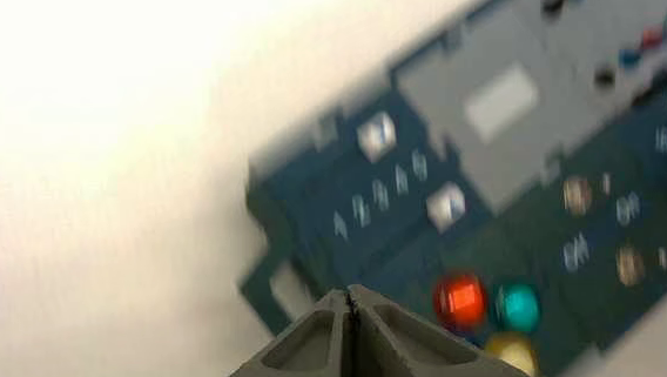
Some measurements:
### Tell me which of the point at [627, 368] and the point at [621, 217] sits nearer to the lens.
point at [621, 217]

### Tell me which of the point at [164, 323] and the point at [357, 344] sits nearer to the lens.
point at [357, 344]

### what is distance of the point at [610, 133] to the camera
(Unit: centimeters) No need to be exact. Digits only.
33

